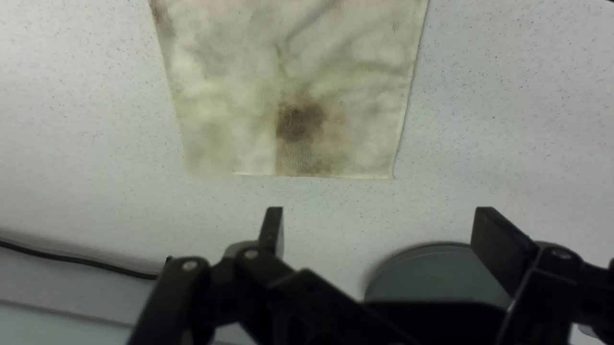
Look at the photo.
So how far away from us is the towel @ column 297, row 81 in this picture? around 42 centimeters
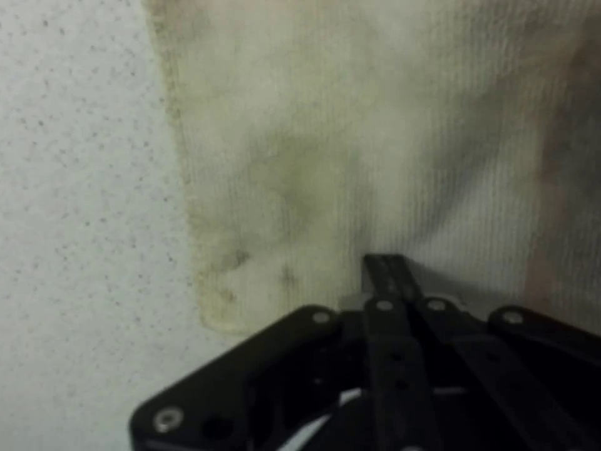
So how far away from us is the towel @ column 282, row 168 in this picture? around 16 centimeters
